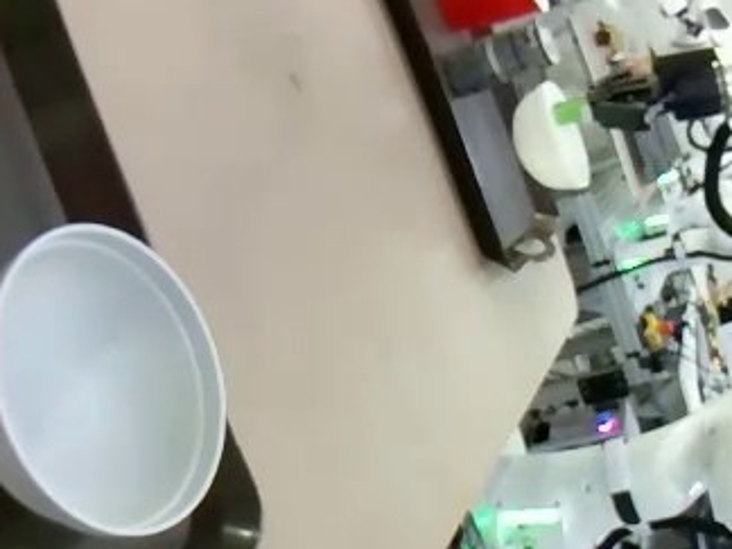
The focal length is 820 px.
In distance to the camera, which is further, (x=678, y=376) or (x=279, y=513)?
(x=678, y=376)

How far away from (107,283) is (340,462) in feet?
0.745

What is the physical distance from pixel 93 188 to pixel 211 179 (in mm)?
114

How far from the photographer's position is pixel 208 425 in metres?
0.316

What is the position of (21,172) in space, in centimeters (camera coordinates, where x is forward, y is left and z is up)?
(32.6, 14.5, 4.6)

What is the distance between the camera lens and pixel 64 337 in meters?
0.300

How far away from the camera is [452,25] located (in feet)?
3.095

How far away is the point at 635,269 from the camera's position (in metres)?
2.306

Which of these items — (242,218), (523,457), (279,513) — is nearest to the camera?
(279,513)

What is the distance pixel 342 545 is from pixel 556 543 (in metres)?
0.613

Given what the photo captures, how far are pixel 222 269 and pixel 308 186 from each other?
5.09 inches

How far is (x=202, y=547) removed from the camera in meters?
0.351

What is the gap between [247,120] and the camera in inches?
19.82

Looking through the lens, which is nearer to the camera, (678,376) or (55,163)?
(55,163)

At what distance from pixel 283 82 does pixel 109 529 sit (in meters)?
0.381

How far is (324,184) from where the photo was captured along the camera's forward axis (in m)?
0.566

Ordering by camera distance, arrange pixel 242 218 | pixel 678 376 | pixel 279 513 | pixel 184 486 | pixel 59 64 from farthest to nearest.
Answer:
pixel 678 376
pixel 242 218
pixel 279 513
pixel 59 64
pixel 184 486

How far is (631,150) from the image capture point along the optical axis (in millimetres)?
2216

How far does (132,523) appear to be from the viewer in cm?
26.5

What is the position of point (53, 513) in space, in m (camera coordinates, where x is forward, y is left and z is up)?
(0.241, 0.101, -0.074)

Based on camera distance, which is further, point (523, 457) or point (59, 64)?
point (523, 457)

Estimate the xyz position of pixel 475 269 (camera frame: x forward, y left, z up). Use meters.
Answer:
(0.784, -0.105, 0.005)

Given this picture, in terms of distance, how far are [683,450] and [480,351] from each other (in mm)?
338
